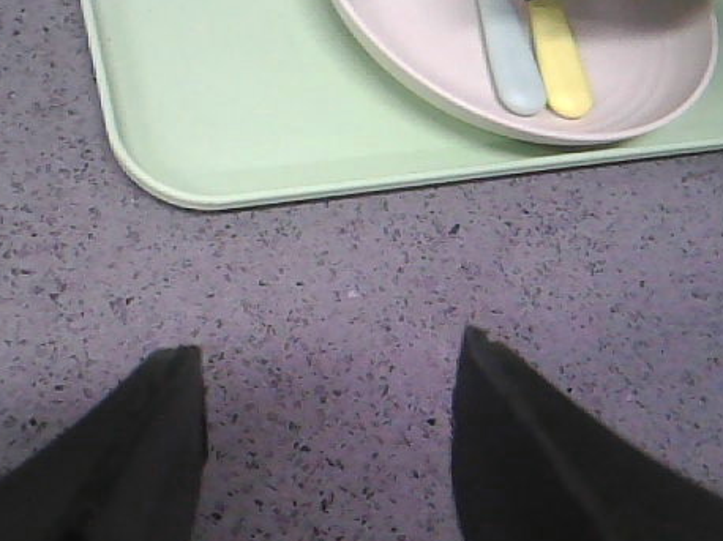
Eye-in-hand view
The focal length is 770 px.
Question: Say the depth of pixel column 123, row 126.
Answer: about 27.6 cm

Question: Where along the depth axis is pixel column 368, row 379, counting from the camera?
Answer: about 26.8 cm

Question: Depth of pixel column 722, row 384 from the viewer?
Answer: about 31.3 cm

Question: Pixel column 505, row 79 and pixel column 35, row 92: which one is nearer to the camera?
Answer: pixel column 35, row 92

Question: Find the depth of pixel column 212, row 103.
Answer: about 29.5 cm

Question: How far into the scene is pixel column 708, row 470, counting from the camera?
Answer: about 29.4 cm

